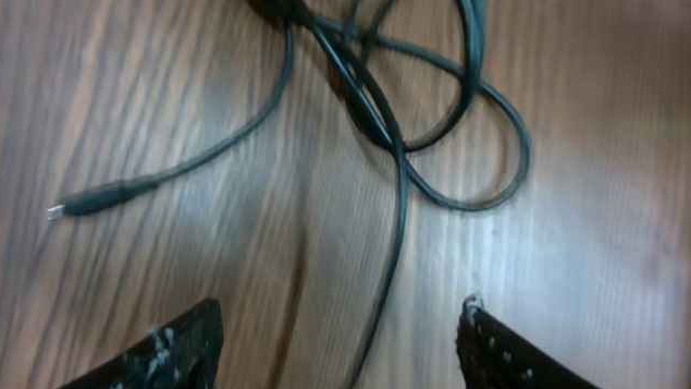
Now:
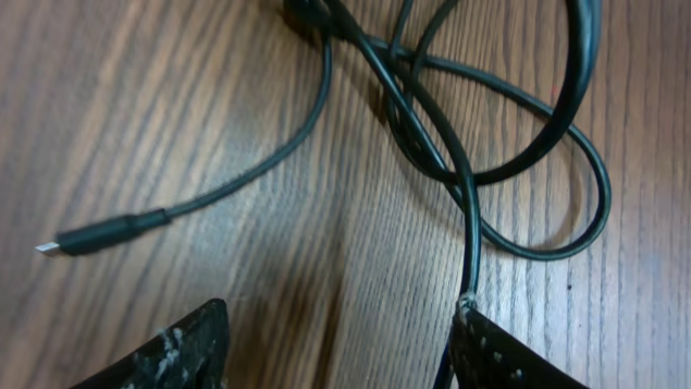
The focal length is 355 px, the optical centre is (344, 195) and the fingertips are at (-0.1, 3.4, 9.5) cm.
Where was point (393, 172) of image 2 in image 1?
[348, 140]
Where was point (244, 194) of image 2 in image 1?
[220, 161]
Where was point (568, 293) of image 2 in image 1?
[493, 237]
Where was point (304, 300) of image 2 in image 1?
[275, 247]
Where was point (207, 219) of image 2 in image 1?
[190, 183]
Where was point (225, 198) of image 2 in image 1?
[204, 165]
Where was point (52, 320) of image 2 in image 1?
[63, 271]
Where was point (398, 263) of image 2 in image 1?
[353, 216]
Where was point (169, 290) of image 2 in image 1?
[161, 244]
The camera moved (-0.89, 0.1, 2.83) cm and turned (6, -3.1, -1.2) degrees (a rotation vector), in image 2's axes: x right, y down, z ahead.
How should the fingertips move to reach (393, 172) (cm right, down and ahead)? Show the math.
Match in image 1: (348, 140)
Lens distortion: small
With the camera's turn undone = (348, 140) rotated by (-6, 3.1, 1.2) degrees = (368, 178)
Parallax in x = 368 - 393 = -25 px
Pixels from centre = 368 - 344 = 24 px
Depth = (focal length · move right - pixels from centre · move ahead) / parallax = (355 · (-0.89) - 24 · 2.83) / (-25) = (-315.95 - 67.92) / (-25) = -383.87 / (-25) = 15.4 cm
Right of the camera = (x - centre x) · depth / focal length = (393 - 344) · 15.4 / 355 = 2.1 cm
Down from the camera = (y - centre y) · depth / focal length = (172 - 195) · 15.4 / 355 = -1.0 cm
Offset = (right, down, depth) - fingertips = (2.1, -1.0, 15.4) - (-0.1, 3.4, 9.5) = (2.2, -4.4, 5.9) cm
Between the fingers? no
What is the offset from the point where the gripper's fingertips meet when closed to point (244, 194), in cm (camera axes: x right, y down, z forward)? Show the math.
Match in image 1: (220, 161)
Lens distortion: small
With the camera's turn undone = (220, 161) rotated by (-6, 3.1, 1.2) degrees = (242, 196)
Parallax in x = 242 - 244 = -2 px, too small to triangulate
Depth ≈ 14.4 cm
Right of the camera = (x - centre x) · depth / focal length = (244 - 344) · 14.4 / 355 = -4.1 cm
Down from the camera = (y - centre y) · depth / focal length = (194 - 195) · 14.4 / 355 = 0.0 cm
Offset = (right, down, depth) - fingertips = (-4.1, 0.0, 14.4) - (-0.1, 3.4, 9.5) = (-4.0, -3.4, 4.9) cm
Between the fingers? no
